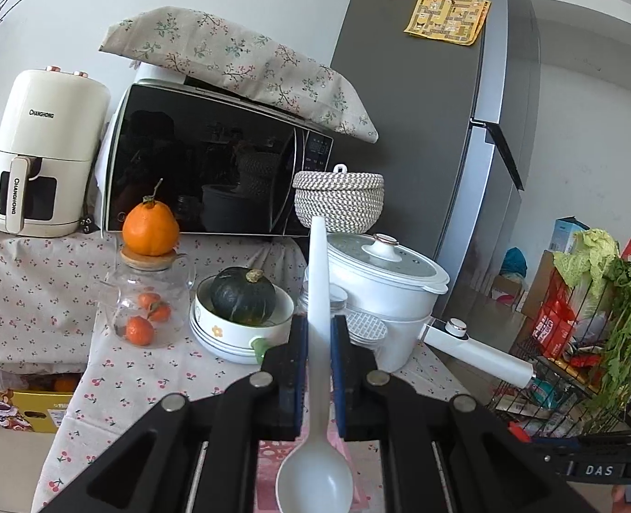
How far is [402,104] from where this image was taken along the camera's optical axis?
25.97 inches

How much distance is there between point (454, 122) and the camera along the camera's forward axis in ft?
1.854

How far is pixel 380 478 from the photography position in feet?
0.774

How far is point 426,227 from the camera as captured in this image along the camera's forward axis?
2.093 feet

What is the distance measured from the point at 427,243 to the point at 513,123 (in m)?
0.446

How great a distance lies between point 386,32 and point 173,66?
0.704 m

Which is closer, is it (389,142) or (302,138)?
(302,138)

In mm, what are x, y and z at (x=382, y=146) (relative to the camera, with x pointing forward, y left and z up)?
(714, -181, 297)

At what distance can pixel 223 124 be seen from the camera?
436 mm

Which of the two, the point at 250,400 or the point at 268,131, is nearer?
the point at 250,400

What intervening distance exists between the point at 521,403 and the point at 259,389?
61.3 cm

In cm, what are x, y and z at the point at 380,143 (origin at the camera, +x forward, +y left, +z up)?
(71.8, -17.8, 30.8)

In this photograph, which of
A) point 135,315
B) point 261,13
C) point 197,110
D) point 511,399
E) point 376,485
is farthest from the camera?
point 261,13

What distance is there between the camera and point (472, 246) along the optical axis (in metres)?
0.601

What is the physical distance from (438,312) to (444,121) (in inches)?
18.23

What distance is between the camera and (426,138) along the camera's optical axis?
623mm

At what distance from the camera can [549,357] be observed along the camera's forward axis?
1.187 ft

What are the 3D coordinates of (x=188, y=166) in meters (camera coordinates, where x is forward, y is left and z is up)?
(0.431, 0.217, 0.153)

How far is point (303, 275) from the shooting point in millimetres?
728

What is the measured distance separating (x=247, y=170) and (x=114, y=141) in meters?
0.257

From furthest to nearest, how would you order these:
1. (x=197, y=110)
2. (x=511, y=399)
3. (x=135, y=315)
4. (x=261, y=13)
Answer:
(x=261, y=13) > (x=511, y=399) > (x=197, y=110) > (x=135, y=315)

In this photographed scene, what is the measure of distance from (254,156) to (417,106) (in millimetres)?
448
